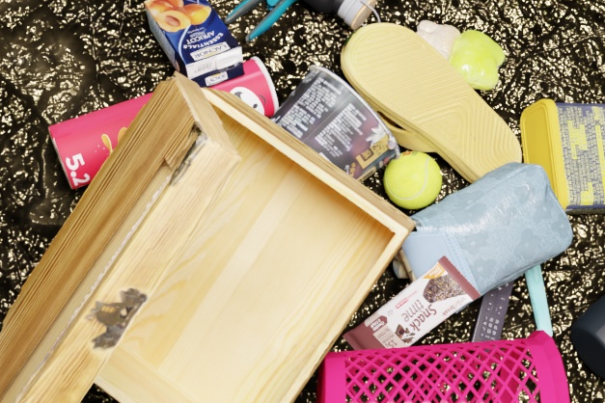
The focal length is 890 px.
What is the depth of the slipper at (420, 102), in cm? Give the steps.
Opposite edges: (355, 31), (488, 172)
Physical size across the view ≈ 22.4 cm
Apparent size = √((488 − 355)² + (172 − 31)²) = 194 px
Depth = focal length × physical size / apparent size = 890 × 22.4 / 194 = 102.8 cm
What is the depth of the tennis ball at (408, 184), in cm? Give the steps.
Opposite edges: (382, 181), (442, 181)
Physical size across the view ≈ 6.7 cm
Apparent size = 442 − 382 = 60 px
Depth = focal length × physical size / apparent size = 890 × 6.7 / 60 = 99.4 cm
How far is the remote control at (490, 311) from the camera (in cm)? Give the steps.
Opposite edges: (506, 283), (491, 340)
Physical size across the view ≈ 6.8 cm
Apparent size = √((506 − 491)² + (340 − 283)²) = 59 px
Depth = focal length × physical size / apparent size = 890 × 6.8 / 59 = 102.6 cm
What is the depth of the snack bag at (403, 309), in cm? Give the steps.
Opposite edges: (356, 350), (457, 270)
Physical size across the view ≈ 13.4 cm
Apparent size = √((457 − 356)² + (350 − 270)²) = 129 px
Depth = focal length × physical size / apparent size = 890 × 13.4 / 129 = 92.4 cm
